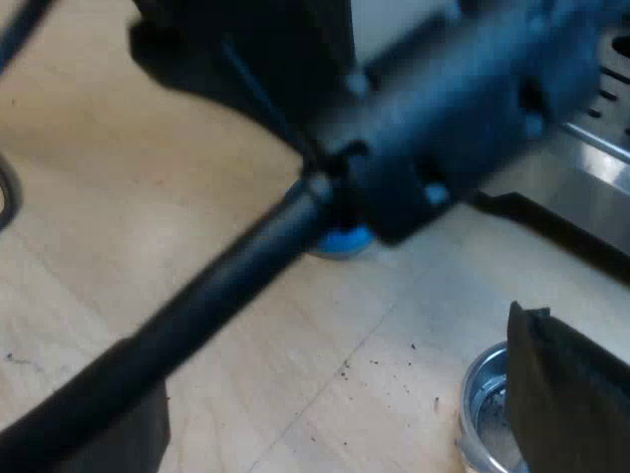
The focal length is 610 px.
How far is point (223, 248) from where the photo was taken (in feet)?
1.002

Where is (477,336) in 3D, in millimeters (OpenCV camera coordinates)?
(71, 44, 268)

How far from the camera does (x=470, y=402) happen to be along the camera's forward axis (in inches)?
8.69

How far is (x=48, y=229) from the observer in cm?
31.8

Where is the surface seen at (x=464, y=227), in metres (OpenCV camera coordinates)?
(0.076, -0.005, 0.308)

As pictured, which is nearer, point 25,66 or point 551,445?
point 551,445

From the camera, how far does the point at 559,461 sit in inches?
3.56

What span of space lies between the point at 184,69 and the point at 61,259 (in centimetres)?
18.7

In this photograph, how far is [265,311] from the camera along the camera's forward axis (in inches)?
11.06

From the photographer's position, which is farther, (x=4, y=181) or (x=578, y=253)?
(x=4, y=181)

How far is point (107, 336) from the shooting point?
27.6 cm

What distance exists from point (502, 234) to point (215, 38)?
0.667 ft

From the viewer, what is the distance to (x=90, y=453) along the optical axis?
0.076m

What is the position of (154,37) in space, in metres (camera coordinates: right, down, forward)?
(-0.038, -0.047, 0.148)

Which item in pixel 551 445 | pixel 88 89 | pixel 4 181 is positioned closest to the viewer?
pixel 551 445

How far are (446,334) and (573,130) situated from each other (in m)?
0.105

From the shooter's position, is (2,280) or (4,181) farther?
(4,181)

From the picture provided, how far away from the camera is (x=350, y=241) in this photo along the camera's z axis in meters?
0.292

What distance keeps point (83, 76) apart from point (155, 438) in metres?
0.351

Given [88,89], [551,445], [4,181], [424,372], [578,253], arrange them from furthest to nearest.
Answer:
[88,89]
[4,181]
[578,253]
[424,372]
[551,445]

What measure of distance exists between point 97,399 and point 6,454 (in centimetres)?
1.5

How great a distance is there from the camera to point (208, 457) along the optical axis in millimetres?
239

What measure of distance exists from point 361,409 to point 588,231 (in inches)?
5.02
